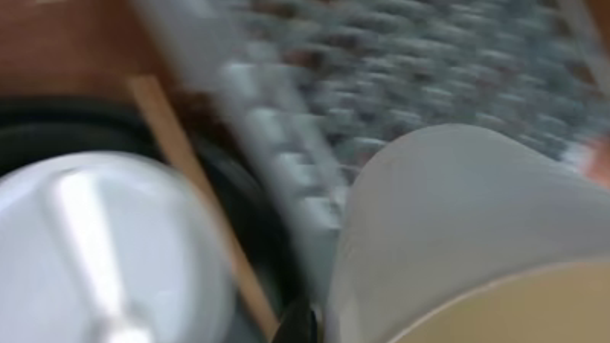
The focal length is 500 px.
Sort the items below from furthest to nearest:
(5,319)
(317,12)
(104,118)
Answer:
(317,12) → (104,118) → (5,319)

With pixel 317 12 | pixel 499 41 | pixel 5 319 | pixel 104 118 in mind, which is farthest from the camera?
pixel 499 41

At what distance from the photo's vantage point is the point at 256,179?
41.3cm

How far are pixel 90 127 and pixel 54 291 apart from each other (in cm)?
11.6

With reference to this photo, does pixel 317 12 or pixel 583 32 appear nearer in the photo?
pixel 317 12

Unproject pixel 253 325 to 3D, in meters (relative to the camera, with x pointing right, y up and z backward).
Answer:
(-0.041, -0.125, -0.413)

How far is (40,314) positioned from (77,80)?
0.550ft

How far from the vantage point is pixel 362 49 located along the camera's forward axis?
51.2 centimetres

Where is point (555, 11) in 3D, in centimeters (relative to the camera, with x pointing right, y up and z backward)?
(35.8, 22.9, -67.6)

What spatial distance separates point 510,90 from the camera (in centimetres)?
61.9

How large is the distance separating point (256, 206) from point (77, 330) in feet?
0.513

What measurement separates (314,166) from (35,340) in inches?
8.58

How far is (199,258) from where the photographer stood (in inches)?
15.62

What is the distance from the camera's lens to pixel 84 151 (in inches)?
14.29

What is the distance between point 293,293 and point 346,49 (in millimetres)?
246

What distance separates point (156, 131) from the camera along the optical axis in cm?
38.9

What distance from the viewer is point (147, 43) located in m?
0.411

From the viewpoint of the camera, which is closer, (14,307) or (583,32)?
(14,307)

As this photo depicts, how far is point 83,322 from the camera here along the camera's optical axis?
13.70 inches

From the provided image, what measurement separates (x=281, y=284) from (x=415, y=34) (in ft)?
1.050

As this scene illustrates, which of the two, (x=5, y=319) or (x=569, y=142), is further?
(x=569, y=142)

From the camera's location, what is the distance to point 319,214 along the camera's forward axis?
1.303ft

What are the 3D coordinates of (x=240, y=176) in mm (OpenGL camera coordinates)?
(-53, -3, -412)
